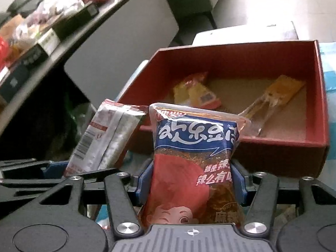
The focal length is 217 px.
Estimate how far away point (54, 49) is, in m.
0.514
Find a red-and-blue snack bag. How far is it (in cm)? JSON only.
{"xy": [193, 165], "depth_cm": 12.3}
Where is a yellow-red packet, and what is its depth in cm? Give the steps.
Position in the image: (196, 92)
Edges: (173, 96), (211, 91)
Span in the image = √((211 − 173)² + (96 − 91)²) = 38 px
Physical span ≈ 6.5 cm
Distance from the camera = focal length × physical span / span in the image = 217 × 6.5 / 38 = 37.1 cm
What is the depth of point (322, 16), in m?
0.868
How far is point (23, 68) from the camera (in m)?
0.442
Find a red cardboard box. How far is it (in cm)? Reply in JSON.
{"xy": [322, 92], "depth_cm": 20.2}
